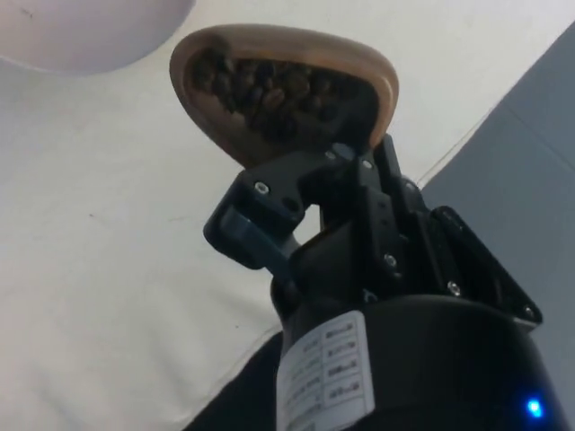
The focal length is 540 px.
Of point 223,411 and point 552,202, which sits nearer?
point 223,411

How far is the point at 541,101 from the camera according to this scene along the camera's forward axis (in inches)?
45.94

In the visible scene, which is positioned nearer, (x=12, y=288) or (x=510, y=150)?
(x=12, y=288)

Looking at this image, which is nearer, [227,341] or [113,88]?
[113,88]

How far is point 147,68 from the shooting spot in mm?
357

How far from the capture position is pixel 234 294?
62.2cm

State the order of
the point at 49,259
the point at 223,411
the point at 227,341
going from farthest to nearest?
the point at 223,411, the point at 227,341, the point at 49,259

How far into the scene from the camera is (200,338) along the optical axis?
2.177 ft

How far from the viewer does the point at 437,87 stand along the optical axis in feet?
1.69

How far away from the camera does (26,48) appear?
27.4 centimetres

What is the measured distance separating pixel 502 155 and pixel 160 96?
3.311ft

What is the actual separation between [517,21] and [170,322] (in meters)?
0.46

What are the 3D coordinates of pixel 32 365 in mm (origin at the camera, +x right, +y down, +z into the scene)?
(-250, 137, 538)

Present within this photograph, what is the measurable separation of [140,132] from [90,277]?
160 millimetres

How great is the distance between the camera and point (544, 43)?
53.9 centimetres

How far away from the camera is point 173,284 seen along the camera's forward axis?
550mm

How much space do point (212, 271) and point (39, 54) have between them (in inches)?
12.71

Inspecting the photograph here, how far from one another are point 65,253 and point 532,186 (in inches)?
39.76

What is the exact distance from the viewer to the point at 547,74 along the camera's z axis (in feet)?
3.81

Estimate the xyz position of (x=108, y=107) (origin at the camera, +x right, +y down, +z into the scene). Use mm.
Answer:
(-120, -78, 365)

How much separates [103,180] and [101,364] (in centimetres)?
27.2

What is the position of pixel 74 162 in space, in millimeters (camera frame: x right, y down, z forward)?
(-150, -44, 385)

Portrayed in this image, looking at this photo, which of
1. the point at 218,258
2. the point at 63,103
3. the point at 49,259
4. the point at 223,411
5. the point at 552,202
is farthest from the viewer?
the point at 552,202
